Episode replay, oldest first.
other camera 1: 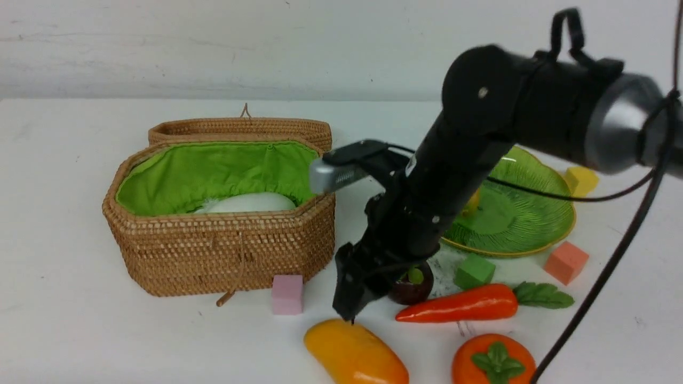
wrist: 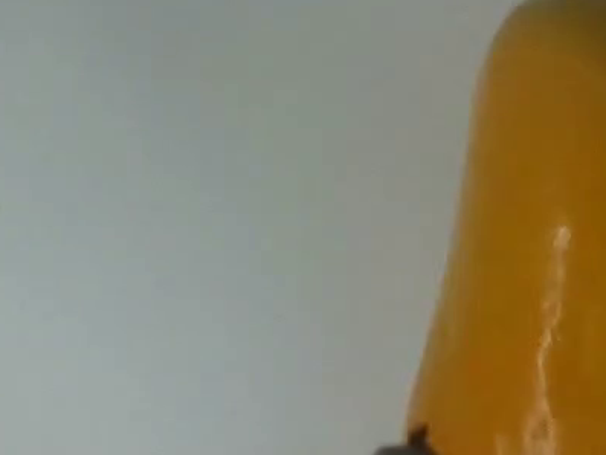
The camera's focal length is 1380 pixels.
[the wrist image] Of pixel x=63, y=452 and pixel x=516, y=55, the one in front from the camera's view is pixel x=516, y=55.
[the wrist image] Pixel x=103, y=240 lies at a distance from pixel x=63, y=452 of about 4.4 cm.
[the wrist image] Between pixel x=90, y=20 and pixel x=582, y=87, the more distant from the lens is pixel x=90, y=20.
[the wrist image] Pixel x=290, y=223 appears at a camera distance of 26.2 cm.
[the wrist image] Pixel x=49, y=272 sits 27.8 cm from the camera.
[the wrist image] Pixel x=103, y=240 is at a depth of 27.4 cm.
